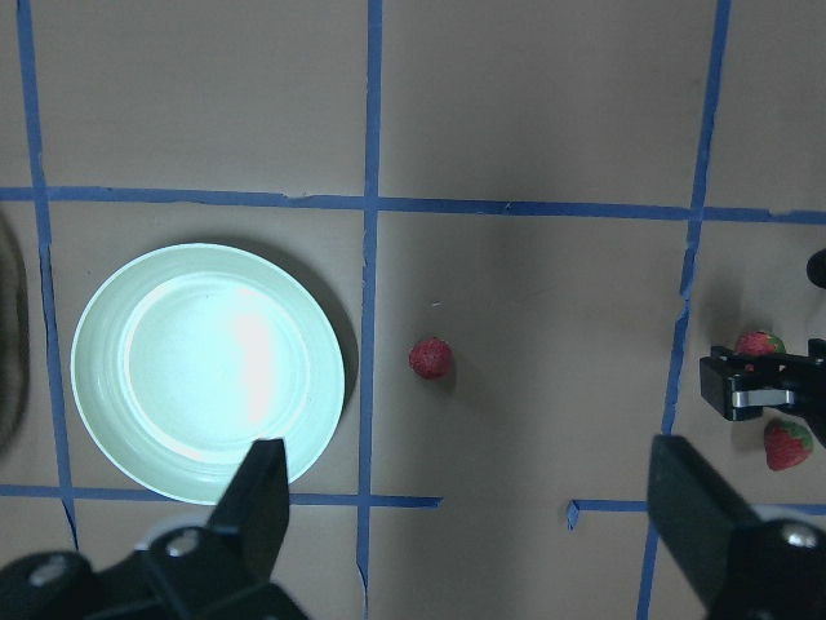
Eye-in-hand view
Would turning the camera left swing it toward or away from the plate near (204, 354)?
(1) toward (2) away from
(1) toward
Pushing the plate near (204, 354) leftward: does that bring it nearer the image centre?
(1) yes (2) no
(2) no
